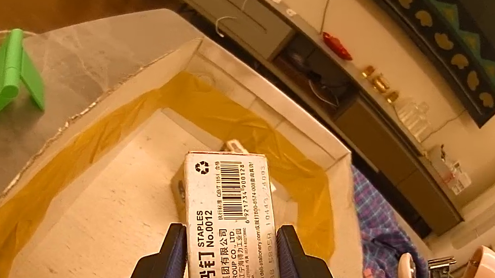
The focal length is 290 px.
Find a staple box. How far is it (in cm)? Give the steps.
Location: (232, 231)
Edges: (186, 234), (275, 230)
Size in the image = sqrt((275 - 186)^2 + (234 - 230)^2) = 89 px
Physical size: about 3.6 cm
Distance from the camera = focal length * physical size / size in the image = 290 * 3.6 / 89 = 11.7 cm
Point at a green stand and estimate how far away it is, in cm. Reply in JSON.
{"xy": [7, 80], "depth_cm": 19.3}
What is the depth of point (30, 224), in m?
0.16
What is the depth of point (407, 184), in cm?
153.2
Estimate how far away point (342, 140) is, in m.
1.62
